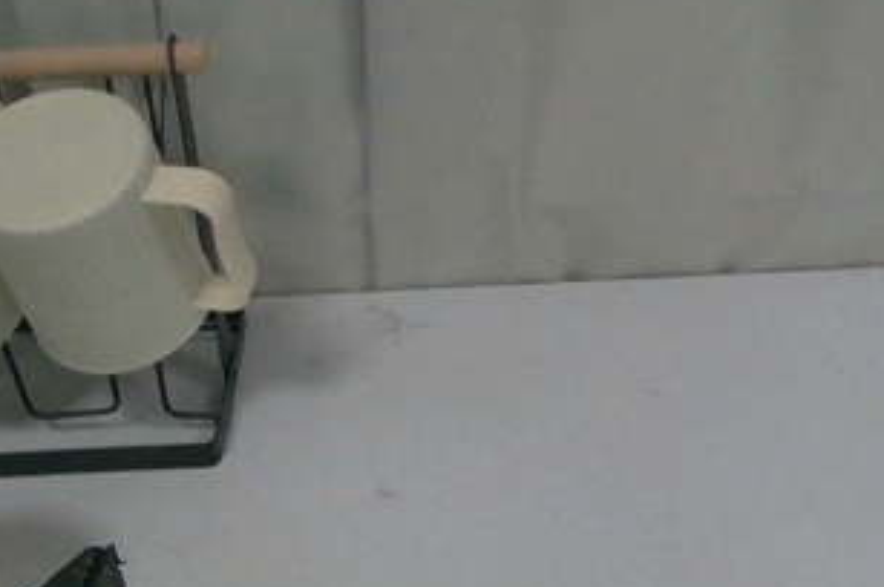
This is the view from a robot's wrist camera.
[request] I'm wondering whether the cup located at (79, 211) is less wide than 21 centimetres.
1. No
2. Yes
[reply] 2
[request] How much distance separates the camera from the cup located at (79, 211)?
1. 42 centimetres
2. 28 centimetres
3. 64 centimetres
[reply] 1
